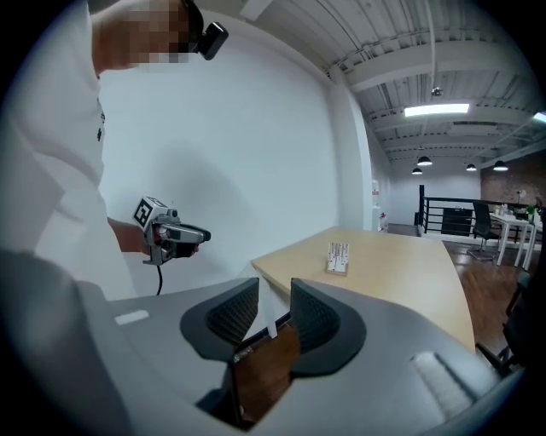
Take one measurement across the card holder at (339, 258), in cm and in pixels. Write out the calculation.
True size ≈ 8.9 cm
Edges: (327, 257), (348, 259)
Size in pixels = sqrt((348 - 327)^2 + (259 - 257)^2) = 21 px
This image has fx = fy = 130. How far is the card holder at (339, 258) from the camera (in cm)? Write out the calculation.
Distance from the camera = focal length * true size / size in pixels = 130 * 8.9 / 21 = 55.1 cm
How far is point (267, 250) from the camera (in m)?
0.80
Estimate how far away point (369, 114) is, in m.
2.05
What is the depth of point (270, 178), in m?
0.80
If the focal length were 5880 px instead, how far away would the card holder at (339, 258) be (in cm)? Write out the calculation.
Distance from the camera = focal length * true size / size in pixels = 5880 * 8.9 / 21 = 2492.0 cm
